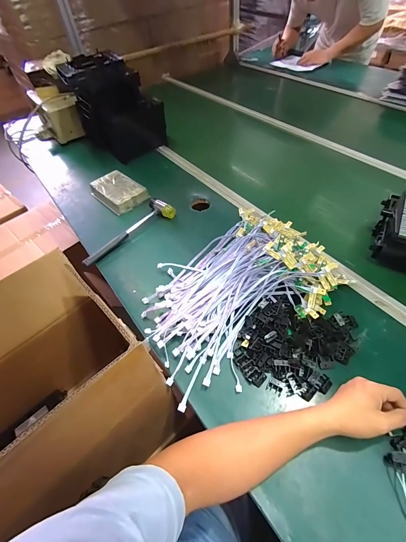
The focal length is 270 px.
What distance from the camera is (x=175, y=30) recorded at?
150.2 centimetres

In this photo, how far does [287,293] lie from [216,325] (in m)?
0.157

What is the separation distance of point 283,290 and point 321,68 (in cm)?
156.0

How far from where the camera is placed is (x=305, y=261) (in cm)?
54.9

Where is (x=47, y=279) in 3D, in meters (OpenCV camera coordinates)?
(-0.291, 0.016, 0.502)

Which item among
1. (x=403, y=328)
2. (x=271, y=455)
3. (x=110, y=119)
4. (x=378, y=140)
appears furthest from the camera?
(x=378, y=140)

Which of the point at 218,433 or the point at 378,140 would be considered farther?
the point at 378,140

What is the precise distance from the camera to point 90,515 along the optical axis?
0.749 ft

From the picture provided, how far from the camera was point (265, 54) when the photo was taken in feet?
5.404

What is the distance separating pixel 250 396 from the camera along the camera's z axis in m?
0.452

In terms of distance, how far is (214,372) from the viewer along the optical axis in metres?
0.468

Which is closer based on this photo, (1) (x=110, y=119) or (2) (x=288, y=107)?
(1) (x=110, y=119)

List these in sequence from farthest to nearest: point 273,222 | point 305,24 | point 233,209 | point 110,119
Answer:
point 305,24
point 110,119
point 233,209
point 273,222

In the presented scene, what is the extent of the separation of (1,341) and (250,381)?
1.491 ft

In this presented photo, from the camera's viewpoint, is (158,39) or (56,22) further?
(158,39)

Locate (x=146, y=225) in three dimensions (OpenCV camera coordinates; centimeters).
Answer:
(-15.0, -12.1, 72.2)

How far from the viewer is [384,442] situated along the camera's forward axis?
39.0 cm

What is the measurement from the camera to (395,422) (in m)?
0.359

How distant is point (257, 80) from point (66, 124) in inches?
52.74

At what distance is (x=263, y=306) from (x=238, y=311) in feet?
0.157

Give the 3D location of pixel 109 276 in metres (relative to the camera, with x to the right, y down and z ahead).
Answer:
(-0.220, 0.012, 0.632)

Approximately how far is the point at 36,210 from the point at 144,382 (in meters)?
1.343

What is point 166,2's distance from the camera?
4.570 ft
